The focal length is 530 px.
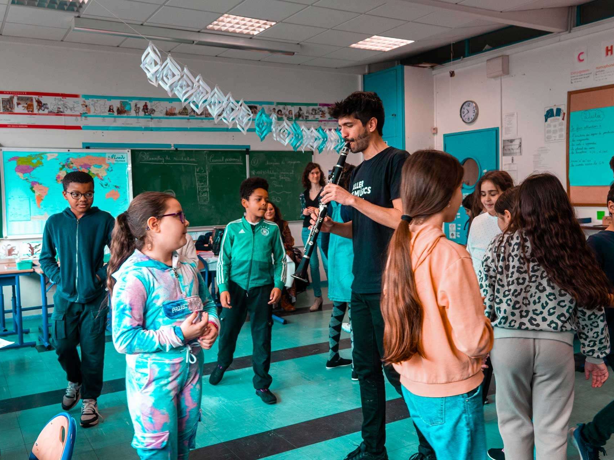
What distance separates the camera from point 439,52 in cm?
656

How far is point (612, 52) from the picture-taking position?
15.5 ft

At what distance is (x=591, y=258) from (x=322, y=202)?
105cm

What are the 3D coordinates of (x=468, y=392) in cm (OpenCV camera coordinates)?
(44, 45, 144)

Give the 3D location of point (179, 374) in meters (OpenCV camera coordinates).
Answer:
(-0.41, 0.46, 1.69)

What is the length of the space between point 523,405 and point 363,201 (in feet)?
3.06

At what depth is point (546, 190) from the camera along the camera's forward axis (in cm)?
178

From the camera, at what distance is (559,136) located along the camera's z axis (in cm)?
518

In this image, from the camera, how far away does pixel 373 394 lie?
7.27ft

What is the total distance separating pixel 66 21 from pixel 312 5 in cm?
226

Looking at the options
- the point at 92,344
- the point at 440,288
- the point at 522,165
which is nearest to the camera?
the point at 440,288

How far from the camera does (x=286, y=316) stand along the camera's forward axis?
546 cm

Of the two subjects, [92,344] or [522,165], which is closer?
[92,344]

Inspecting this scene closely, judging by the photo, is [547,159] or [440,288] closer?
[440,288]

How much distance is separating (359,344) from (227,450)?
35.6 inches

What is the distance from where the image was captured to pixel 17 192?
5.47 meters

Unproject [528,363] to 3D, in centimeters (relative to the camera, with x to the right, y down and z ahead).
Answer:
(75, 45, 178)

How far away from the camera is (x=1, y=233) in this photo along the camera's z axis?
547cm

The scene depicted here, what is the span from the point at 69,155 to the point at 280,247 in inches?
134

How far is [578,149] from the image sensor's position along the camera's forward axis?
4.99m

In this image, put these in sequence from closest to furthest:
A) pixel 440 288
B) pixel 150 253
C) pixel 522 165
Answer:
pixel 440 288 → pixel 150 253 → pixel 522 165

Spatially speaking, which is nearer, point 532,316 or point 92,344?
point 532,316

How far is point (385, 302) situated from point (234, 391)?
2.18 metres
